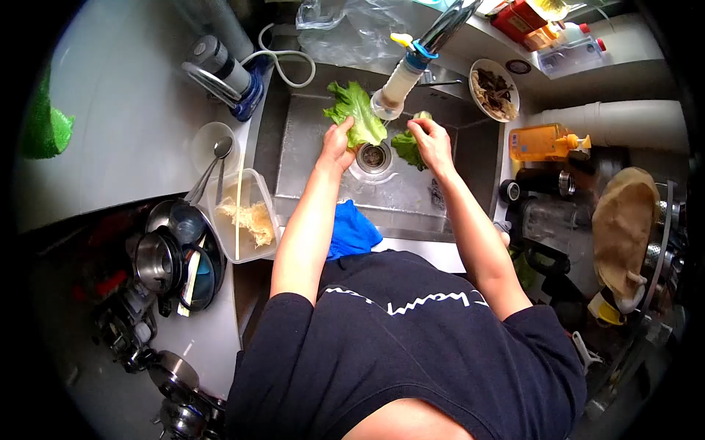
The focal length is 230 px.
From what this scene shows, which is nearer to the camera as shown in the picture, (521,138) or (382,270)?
(382,270)

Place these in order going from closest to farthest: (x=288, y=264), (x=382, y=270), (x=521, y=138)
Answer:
(x=288, y=264) < (x=382, y=270) < (x=521, y=138)

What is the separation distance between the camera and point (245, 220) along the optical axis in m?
0.384

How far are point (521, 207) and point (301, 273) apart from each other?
1.863ft

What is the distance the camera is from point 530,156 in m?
0.491

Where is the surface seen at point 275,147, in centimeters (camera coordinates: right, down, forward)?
(-24.6, -18.2, 60.4)

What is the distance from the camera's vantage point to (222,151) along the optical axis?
1.318 feet

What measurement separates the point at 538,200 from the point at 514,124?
0.792ft

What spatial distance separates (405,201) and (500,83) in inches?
18.78

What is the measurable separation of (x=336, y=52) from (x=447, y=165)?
33.2 centimetres

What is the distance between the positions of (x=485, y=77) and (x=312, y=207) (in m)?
0.543

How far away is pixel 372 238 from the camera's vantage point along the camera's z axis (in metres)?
0.487

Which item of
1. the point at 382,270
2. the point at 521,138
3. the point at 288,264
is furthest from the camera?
the point at 521,138

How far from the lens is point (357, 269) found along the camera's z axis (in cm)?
37.7

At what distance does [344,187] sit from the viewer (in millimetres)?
685

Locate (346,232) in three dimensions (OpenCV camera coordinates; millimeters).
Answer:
(-28, 44, 465)

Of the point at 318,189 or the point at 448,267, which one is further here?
the point at 448,267

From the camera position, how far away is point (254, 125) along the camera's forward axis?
42.3cm

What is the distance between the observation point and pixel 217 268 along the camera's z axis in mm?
394

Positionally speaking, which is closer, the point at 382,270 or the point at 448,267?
the point at 382,270

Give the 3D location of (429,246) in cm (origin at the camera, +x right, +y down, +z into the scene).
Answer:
(16.6, 8.7, 52.4)

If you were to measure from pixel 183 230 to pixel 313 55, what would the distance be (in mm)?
471

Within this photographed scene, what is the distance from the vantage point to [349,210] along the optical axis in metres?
0.468
